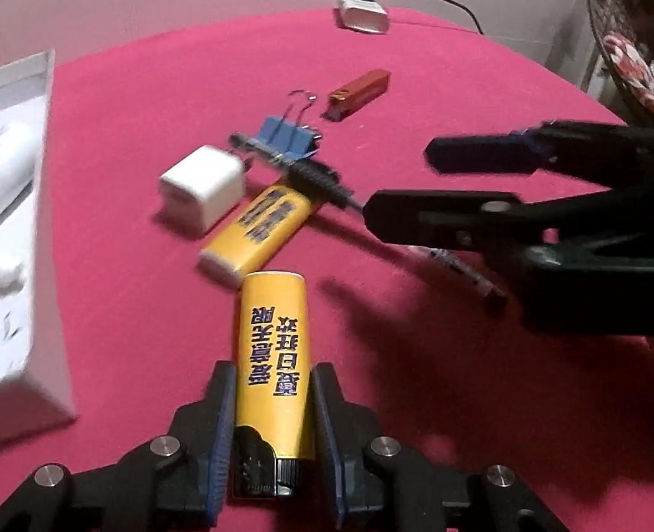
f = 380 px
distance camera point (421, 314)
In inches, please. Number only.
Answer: 6.1
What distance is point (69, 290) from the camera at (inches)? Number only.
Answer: 5.4
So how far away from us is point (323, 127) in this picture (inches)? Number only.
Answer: 9.5
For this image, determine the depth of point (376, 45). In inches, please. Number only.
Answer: 14.8
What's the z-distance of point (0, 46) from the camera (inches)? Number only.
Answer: 9.1
